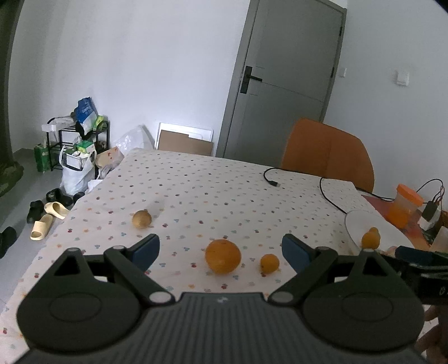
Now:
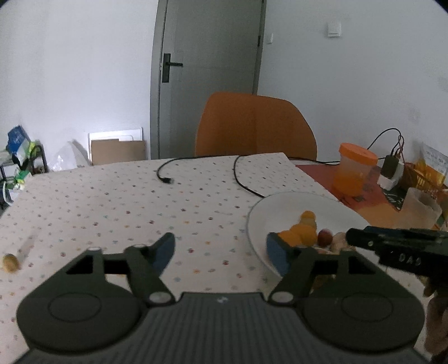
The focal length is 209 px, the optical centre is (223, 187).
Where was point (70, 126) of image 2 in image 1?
[142, 112]
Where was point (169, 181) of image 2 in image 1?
[276, 184]
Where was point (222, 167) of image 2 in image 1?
[310, 183]
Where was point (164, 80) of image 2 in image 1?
[242, 91]
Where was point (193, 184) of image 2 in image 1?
[294, 191]
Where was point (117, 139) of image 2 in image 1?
[187, 135]
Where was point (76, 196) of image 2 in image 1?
[195, 177]
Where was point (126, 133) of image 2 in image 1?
[197, 131]
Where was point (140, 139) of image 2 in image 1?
[209, 140]
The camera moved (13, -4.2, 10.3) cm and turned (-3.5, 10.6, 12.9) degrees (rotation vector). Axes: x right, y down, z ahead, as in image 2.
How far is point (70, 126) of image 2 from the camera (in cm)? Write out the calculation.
Match in image 1: (142, 112)
Lens distortion: too large to triangulate
Estimated depth ~ 128.1 cm
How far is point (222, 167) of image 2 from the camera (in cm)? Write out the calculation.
Match in image 1: (310, 183)
Lens distortion: too large to triangulate
Estimated depth ~ 47.8 cm
